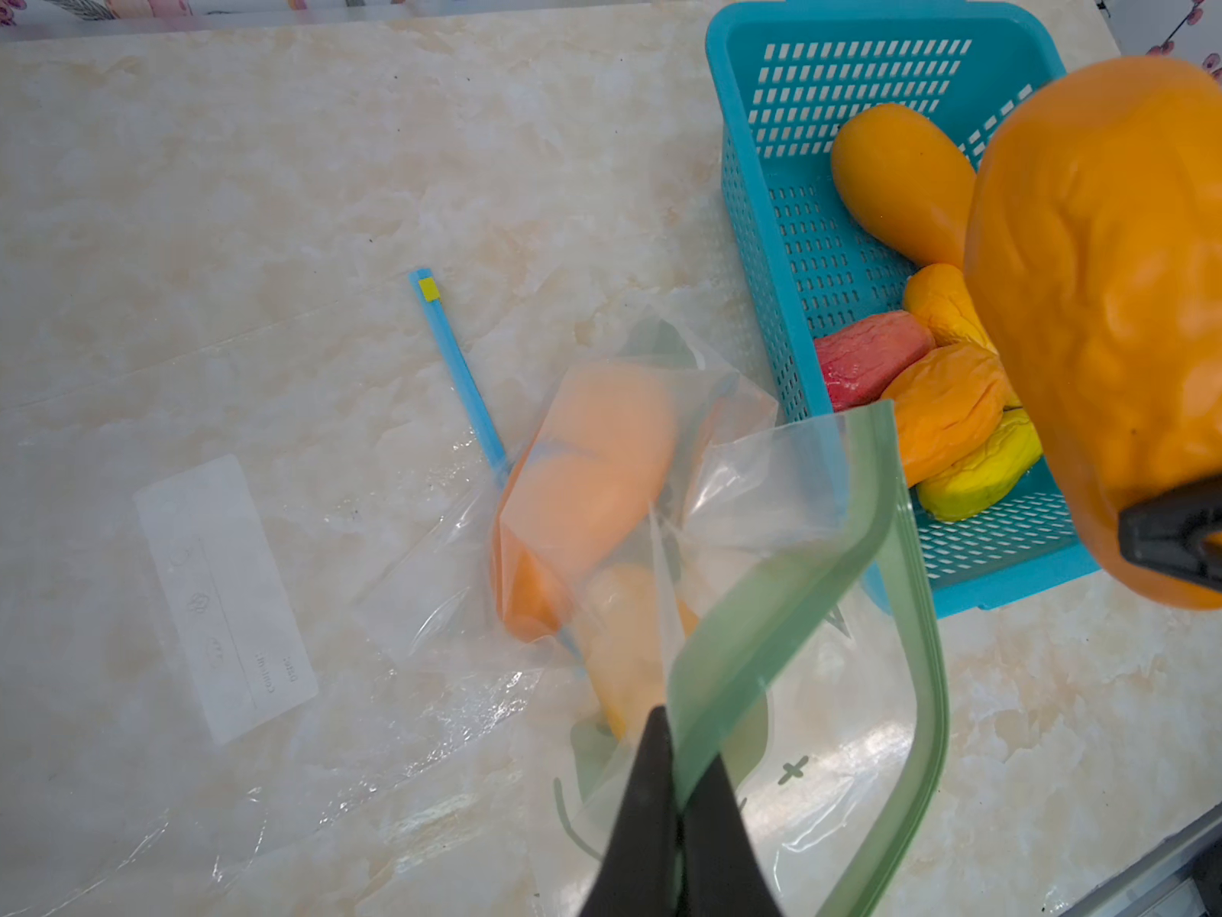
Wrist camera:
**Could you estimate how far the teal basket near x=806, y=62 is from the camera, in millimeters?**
340 millimeters.

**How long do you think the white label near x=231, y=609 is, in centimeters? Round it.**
14 centimeters.

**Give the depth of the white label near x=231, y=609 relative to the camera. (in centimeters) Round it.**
28 centimeters.

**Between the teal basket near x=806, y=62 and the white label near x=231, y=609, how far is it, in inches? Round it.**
18 inches.

